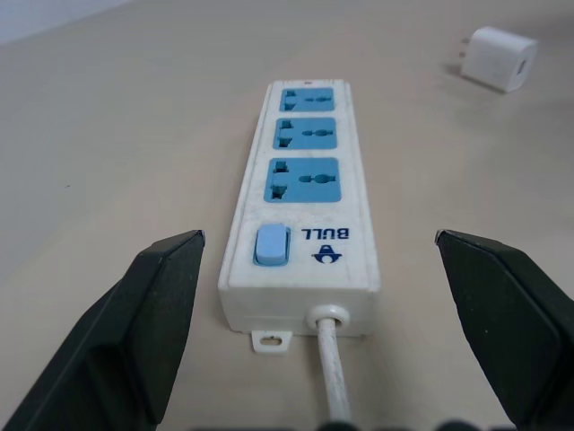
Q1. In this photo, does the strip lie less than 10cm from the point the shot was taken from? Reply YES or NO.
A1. NO

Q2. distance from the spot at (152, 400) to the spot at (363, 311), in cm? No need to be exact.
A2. 8cm

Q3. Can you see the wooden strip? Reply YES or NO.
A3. NO

